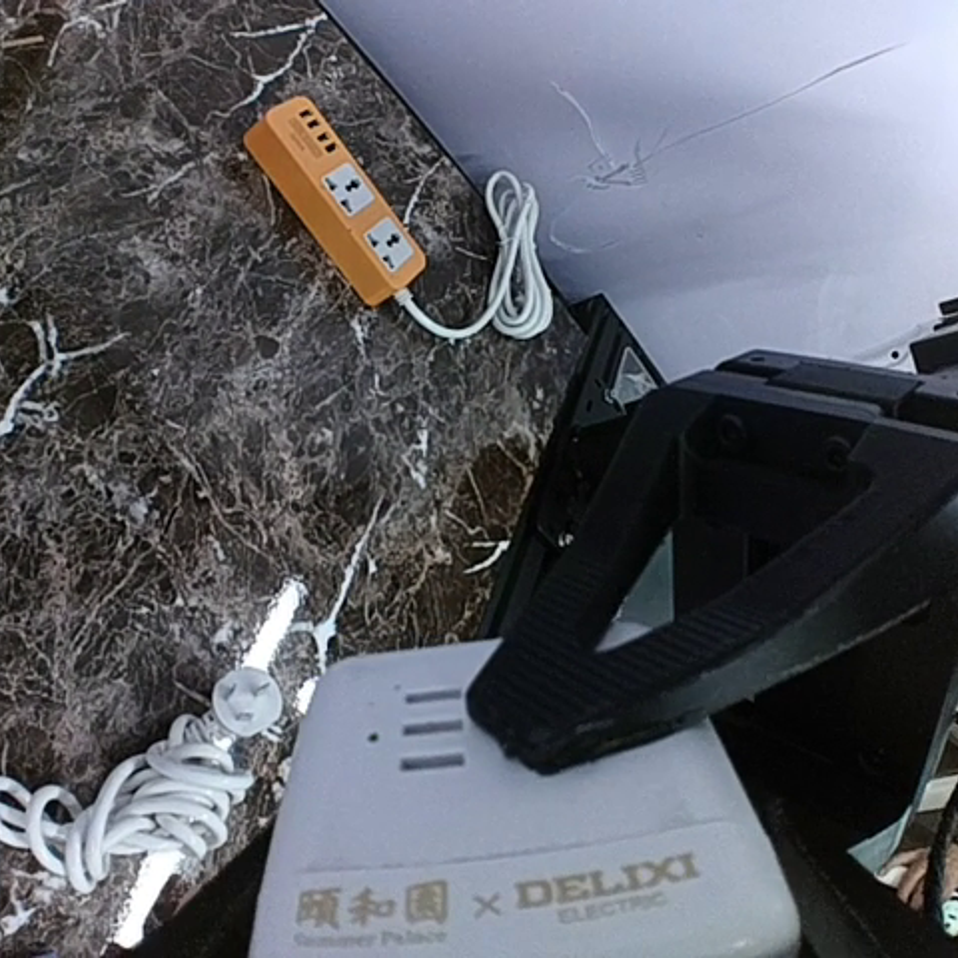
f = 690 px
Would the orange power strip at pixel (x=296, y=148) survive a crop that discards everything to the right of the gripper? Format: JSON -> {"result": "yes"}
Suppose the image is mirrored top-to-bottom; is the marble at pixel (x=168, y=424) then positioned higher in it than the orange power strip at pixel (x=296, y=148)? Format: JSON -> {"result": "yes"}
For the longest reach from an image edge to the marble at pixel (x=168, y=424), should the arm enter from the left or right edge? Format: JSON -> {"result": "right"}
